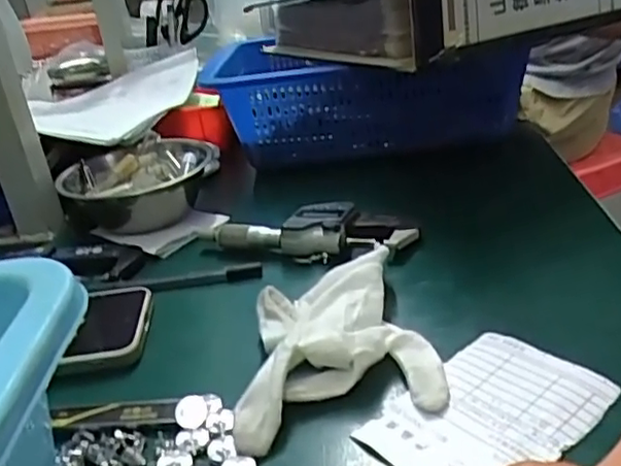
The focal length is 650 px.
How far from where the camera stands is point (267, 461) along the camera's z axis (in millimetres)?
295

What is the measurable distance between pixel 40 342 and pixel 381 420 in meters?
0.16

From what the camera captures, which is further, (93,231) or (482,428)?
(93,231)

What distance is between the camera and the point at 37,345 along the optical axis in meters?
0.22

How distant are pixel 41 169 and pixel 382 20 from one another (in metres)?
0.31

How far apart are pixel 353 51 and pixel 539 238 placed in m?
0.24

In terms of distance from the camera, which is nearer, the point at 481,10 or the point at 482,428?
the point at 482,428

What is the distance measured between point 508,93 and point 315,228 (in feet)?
0.82

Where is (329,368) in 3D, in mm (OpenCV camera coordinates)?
(9, 68, 327)

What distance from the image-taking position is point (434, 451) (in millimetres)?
286

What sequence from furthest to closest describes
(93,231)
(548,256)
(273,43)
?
(273,43) → (93,231) → (548,256)

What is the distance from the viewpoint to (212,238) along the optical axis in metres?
0.49

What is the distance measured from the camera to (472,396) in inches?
12.28

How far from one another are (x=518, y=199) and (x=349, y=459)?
0.31m

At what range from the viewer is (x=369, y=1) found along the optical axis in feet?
1.79

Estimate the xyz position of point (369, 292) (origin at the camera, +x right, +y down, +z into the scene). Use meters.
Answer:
(0.033, 0.033, 0.365)

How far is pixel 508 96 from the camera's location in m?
0.59

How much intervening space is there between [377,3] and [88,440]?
39.5 cm

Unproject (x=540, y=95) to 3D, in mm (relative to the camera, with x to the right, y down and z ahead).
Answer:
(478, -286, 1352)

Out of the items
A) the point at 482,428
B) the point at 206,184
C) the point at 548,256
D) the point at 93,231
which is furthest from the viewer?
the point at 206,184

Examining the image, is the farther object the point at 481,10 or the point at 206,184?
the point at 206,184

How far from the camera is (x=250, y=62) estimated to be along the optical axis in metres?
0.71

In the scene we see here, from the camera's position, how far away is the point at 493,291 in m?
0.40
